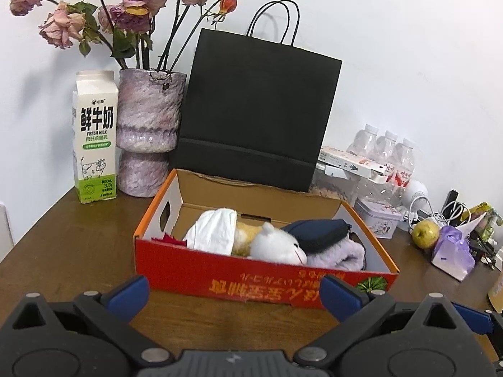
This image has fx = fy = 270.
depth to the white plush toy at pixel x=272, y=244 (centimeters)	27.9
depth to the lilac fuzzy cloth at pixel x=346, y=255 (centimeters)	31.9
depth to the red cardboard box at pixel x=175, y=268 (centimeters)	27.9
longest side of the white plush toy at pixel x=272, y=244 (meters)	0.052
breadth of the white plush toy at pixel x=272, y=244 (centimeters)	3.6
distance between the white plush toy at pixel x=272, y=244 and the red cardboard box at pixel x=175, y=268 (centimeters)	10.8
